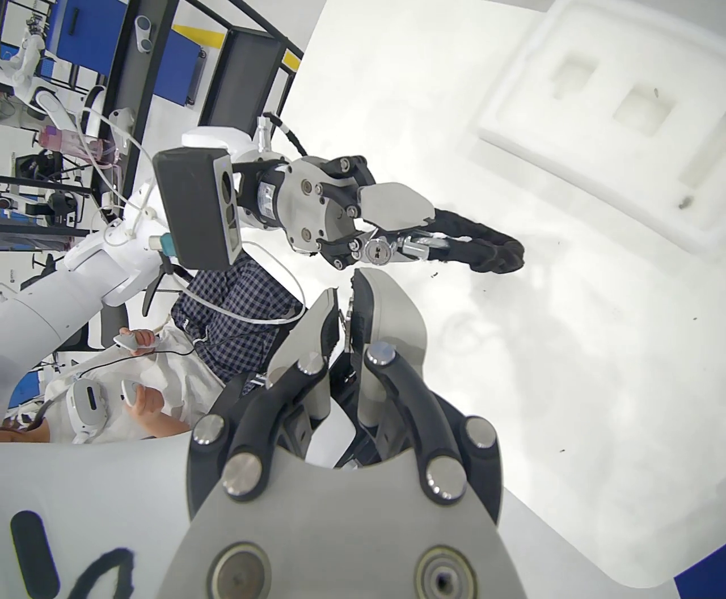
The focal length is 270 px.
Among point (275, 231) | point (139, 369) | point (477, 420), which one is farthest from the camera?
point (139, 369)

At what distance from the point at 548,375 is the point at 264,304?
68.3 centimetres

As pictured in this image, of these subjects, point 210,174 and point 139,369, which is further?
point 139,369

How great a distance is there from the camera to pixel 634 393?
314 mm

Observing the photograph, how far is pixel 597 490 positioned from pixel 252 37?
1.52m

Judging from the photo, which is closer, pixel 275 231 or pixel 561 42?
pixel 561 42

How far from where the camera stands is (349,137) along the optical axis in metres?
0.51

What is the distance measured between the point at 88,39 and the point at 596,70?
2320mm

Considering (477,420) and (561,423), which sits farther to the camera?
(561,423)

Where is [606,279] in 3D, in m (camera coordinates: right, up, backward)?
(0.320, 0.010, -0.325)

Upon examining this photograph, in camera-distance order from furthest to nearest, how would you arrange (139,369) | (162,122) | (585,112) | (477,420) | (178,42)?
1. (162,122)
2. (178,42)
3. (139,369)
4. (585,112)
5. (477,420)

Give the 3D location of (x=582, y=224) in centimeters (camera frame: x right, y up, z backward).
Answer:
(29.5, 8.2, -33.4)

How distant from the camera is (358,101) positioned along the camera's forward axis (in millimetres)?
489

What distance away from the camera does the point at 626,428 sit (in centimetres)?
31.9

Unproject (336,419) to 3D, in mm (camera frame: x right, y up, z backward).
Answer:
(-37, -250, -510)

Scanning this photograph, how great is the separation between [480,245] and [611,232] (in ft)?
0.91

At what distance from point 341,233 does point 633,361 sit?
39.8cm

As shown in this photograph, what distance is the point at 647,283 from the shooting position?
302 mm

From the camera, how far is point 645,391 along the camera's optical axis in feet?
1.01

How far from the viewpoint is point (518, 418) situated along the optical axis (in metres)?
0.39

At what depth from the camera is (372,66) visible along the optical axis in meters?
0.47

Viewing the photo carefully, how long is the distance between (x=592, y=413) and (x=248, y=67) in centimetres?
137.6

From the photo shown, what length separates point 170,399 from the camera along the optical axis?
0.75 m
